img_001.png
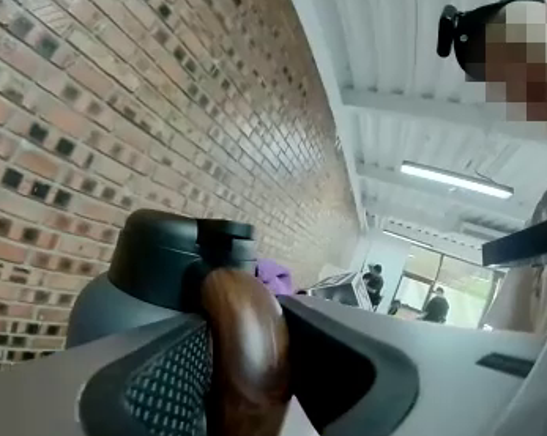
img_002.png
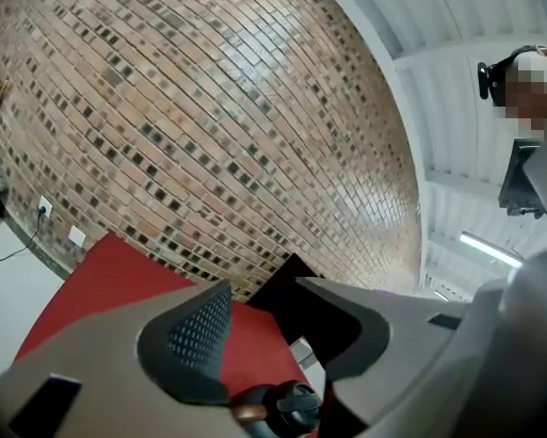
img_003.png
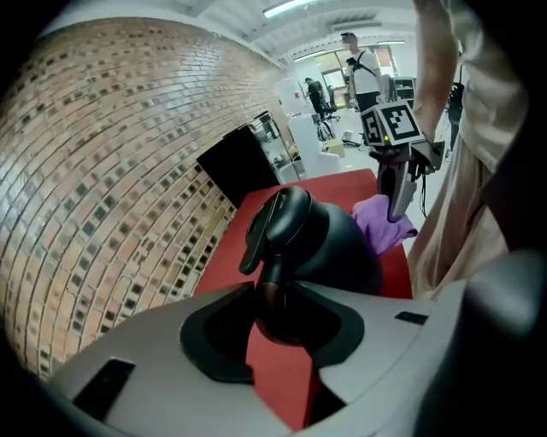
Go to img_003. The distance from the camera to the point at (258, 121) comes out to 1.8 ft.
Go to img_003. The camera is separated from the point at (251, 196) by 2.2 ft.
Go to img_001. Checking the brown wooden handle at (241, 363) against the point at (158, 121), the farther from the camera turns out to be the point at (158, 121).
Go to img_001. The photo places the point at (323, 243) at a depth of 10.4 ft.
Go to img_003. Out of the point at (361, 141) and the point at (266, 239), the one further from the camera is the point at (361, 141).
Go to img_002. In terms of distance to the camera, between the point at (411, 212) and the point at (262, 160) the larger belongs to the point at (411, 212).
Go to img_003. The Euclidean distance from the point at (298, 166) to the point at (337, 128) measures 7.3 ft.
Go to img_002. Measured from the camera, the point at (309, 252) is 3.7 ft away.
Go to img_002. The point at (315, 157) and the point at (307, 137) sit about 0.4 ft from each other.
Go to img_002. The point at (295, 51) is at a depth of 1.8 ft.
